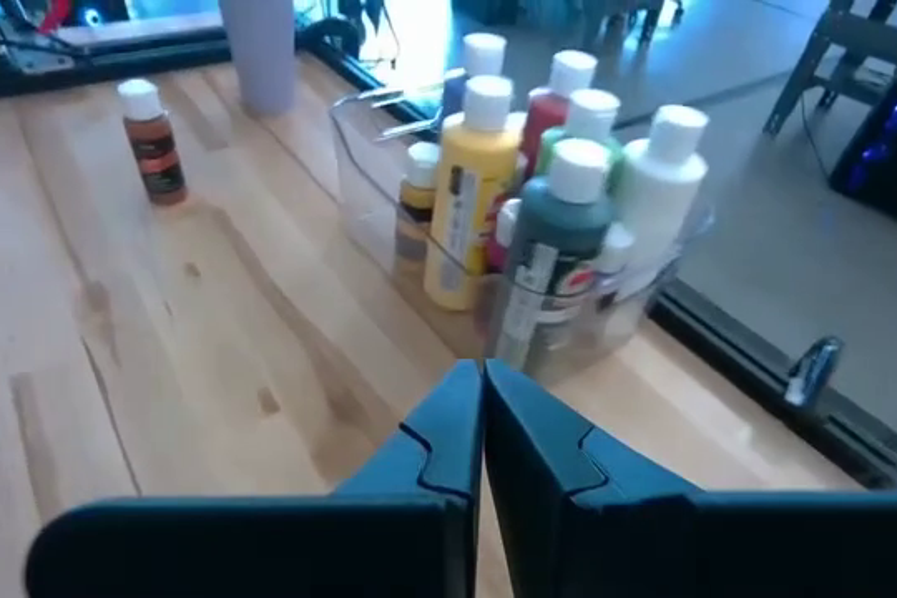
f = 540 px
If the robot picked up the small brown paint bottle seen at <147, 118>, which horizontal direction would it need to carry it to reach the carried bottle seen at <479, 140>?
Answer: right
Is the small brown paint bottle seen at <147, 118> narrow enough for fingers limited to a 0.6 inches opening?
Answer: Nope
